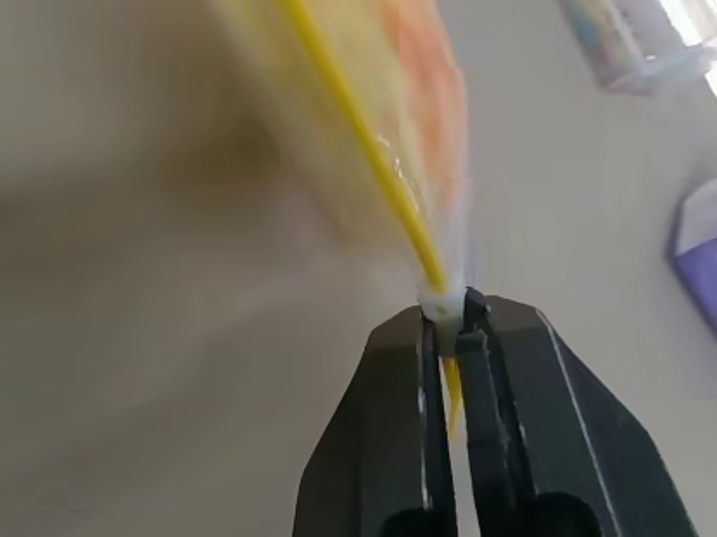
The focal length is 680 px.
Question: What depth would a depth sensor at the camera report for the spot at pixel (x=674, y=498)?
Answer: 0.062m.

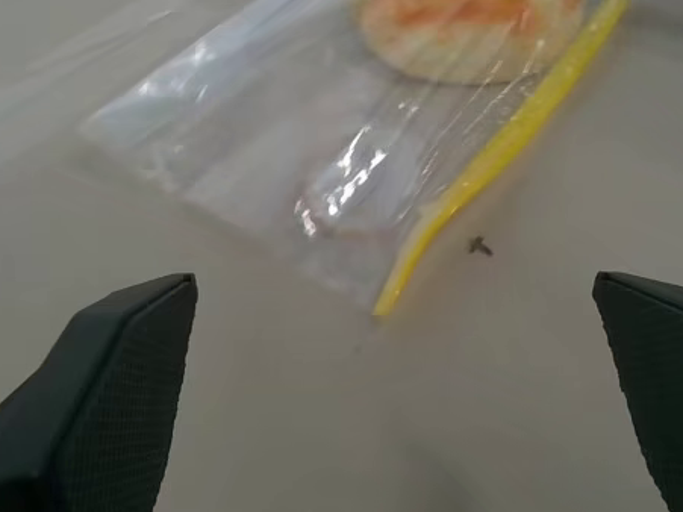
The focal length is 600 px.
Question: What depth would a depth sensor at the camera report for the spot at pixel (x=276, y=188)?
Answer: 0.201m.

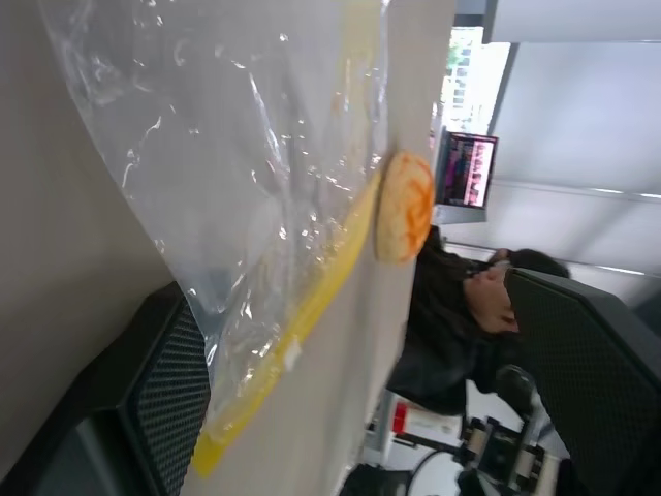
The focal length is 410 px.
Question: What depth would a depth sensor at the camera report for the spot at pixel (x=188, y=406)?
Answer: 0.076m.

